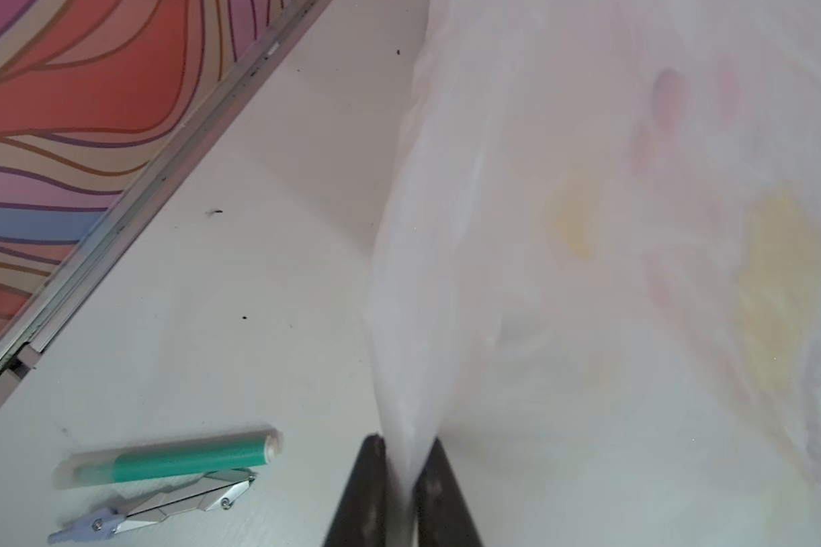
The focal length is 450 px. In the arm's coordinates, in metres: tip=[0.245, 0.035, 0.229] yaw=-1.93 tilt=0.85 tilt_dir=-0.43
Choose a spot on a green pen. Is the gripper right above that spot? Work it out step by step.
Green pen: at (168, 459)
Going straight down, the gripper lands at: (397, 464)
Error right in the picture: about -0.125 m
Error up in the picture: about -0.020 m
Picture right, in the arm's axes = (cos(yaw), sin(yaw)) = (cos(-1.93), sin(-1.93)) = (-0.352, -0.936)
Picture up, in the arm's axes = (-sin(yaw), cos(yaw)) = (0.936, -0.352)
Move = error right * picture right + error up * picture up = -0.125 * (-0.352, -0.936) + (-0.020) * (0.936, -0.352) = (0.025, 0.124) m
Target = tip + move = (0.245, 0.035) + (0.025, 0.124) = (0.270, 0.159) m
Length of the move = sqrt(0.025^2 + 0.124^2) = 0.126 m
Lined up (within 0.02 m)? 0.126 >= 0.02, so no
